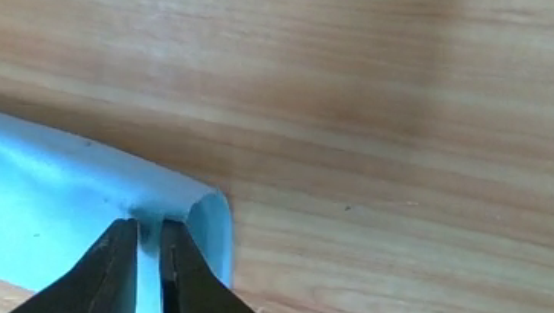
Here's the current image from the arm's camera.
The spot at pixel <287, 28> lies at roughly 14.1 centimetres from the camera.
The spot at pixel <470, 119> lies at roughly 14.3 centimetres from the camera.
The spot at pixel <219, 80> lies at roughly 15.0 centimetres from the camera.
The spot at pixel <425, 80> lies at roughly 14.1 centimetres from the camera.
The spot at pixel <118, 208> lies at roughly 16.0 centimetres from the camera.
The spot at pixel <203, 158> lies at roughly 16.0 centimetres from the camera.
